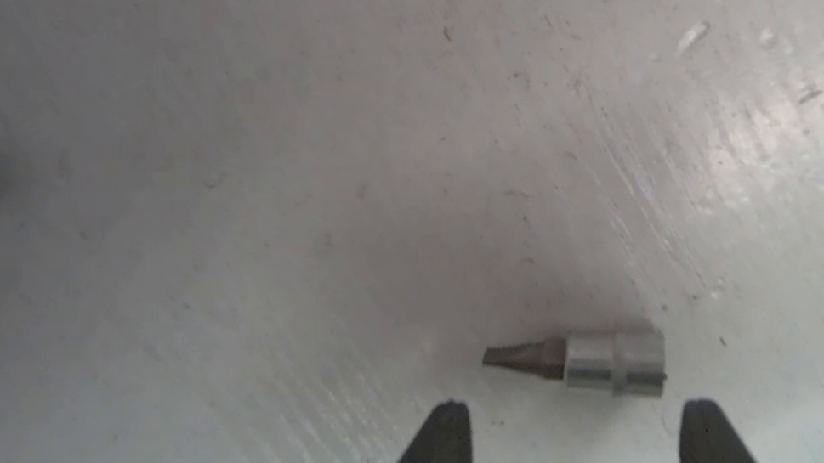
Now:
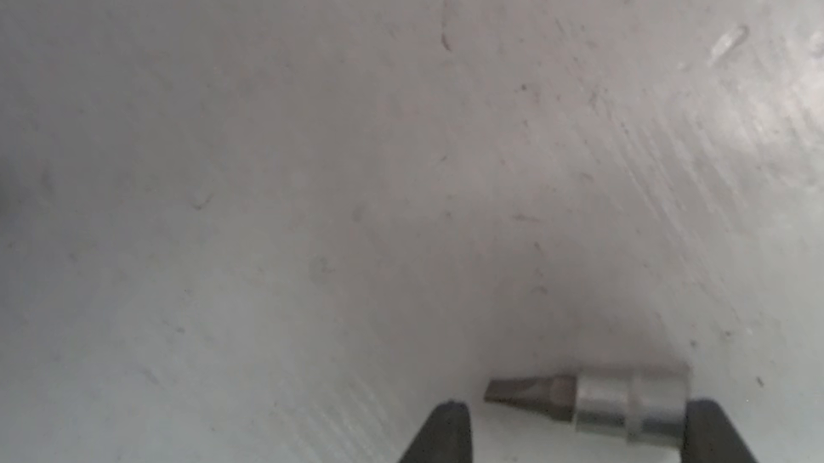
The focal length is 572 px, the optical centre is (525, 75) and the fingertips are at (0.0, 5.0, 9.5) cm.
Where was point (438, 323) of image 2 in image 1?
[434, 293]
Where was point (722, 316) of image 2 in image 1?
[689, 281]
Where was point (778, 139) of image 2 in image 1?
[736, 122]
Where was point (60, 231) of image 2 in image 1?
[74, 210]
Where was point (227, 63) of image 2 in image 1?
[245, 51]
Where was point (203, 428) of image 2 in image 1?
[202, 403]
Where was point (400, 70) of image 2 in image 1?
[406, 59]
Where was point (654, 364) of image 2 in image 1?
[631, 325]
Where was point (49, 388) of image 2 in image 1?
[51, 368]
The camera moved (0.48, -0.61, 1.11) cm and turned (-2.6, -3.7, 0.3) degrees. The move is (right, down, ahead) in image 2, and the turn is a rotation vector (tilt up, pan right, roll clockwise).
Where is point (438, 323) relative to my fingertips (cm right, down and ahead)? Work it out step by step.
Same point in image 1: (434, 293)
Lens distortion: small
Without the rotation = (434, 293) rotated by (2.6, 3.7, -0.3) degrees = (474, 263)
Disparity in y = 263 − 323 = -60 px
Pixels from centre = 263 − 75 = 188 px
Depth = (focal length × move down − pixels from centre × move ahead) / disparity = (572 × (-0.61) − 188 × 1.11) / (-60) = (-348.92 − 208.68) / (-60) = -557.6 / (-60) = 9.3 cm
Right of the camera ≈ -1.4 cm
Down from the camera ≈ 3.8 cm
Offset = (right, down, depth) − fingertips = (-1.4, 3.8, 9.3) − (0.0, 5.0, 9.5) = (-1.4, -1.2, -0.2) cm
Between the fingers? maybe
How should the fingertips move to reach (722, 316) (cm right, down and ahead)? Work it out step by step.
Same point in image 1: (689, 281)
Lens distortion: small
Without the rotation = (689, 281) rotated by (2.6, 3.7, -0.3) degrees = (728, 255)
Disparity in y = 255 − 316 = -61 px
Pixels from centre = 255 − 75 = 180 px
Depth = (focal length × move down − pixels from centre × move ahead) / disparity = (572 × (-0.61) − 180 × 1.11) / (-61) = (-348.92 − 199.8) / (-61) = -548.72 / (-61) = 9.0 cm
Right of the camera ≈ 3.1 cm
Down from the camera ≈ 3.5 cm
Offset = (right, down, depth) − fingertips = (3.1, 3.5, 9.0) − (0.0, 5.0, 9.5) = (3.1, -1.5, -0.5) cm
Between the fingers? maybe
